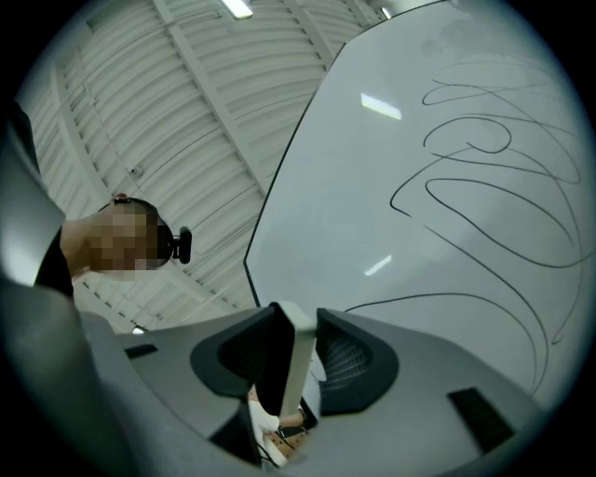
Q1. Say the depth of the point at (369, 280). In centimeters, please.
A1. roughly 14.5 cm

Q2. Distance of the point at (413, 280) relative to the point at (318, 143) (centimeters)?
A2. roughly 33.3 cm

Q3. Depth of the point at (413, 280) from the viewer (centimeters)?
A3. roughly 10.8 cm

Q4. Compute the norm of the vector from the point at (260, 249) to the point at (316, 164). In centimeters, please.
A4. roughly 28.9 cm

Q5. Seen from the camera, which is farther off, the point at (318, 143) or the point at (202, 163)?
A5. the point at (202, 163)

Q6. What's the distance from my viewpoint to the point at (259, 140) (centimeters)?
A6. roughly 138.1 cm

